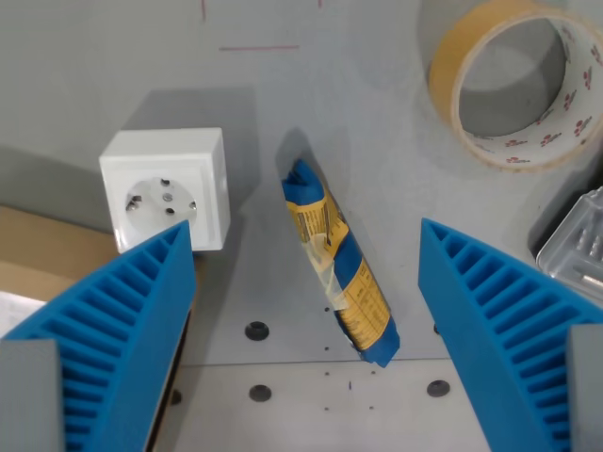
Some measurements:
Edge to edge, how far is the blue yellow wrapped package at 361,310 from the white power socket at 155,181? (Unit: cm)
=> 3 cm
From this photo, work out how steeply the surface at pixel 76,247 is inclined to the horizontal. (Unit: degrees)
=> 90 degrees
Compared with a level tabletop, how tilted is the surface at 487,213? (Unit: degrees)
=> 0 degrees
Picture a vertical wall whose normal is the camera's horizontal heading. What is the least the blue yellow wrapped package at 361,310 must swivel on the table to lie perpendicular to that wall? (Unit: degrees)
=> 23 degrees
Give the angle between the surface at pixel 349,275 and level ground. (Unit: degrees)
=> 49 degrees
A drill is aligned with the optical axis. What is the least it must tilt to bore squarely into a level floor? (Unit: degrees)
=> 27 degrees
